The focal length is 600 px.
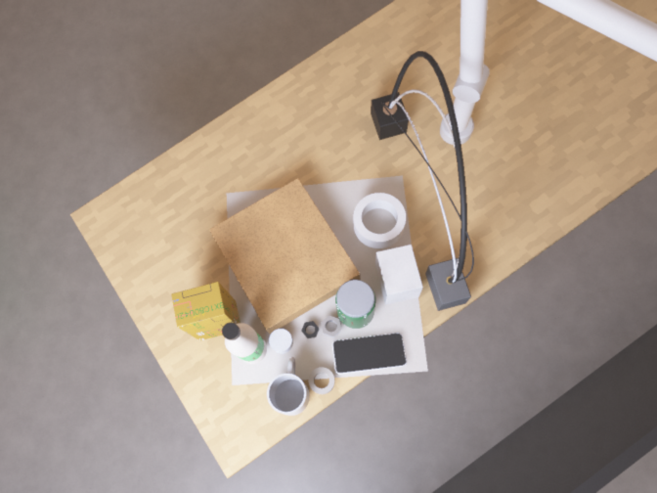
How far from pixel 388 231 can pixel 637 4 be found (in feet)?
2.638

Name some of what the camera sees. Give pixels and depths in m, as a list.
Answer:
- jar [355, 303]: 1.135 m
- box [398, 274]: 1.183 m
- bottle [244, 342]: 1.079 m

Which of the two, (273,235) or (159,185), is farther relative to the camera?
(159,185)

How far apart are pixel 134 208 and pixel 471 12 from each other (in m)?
0.825

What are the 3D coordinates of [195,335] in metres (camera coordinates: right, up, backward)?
(-0.267, -0.177, -1.190)

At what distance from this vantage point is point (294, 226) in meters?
1.263

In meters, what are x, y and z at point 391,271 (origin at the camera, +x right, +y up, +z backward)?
(0.123, -0.049, -1.185)

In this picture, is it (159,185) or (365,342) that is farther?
(159,185)

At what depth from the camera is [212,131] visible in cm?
140.5

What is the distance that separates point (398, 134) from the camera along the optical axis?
4.500 ft

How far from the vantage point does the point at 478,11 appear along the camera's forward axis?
97.7cm

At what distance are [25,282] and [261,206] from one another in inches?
44.33

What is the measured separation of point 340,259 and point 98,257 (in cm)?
55.0

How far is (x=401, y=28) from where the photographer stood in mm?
1462

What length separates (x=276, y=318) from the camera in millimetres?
1206

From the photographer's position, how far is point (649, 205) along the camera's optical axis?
1.935m

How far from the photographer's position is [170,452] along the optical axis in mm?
1776

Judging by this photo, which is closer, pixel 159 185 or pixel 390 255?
pixel 390 255
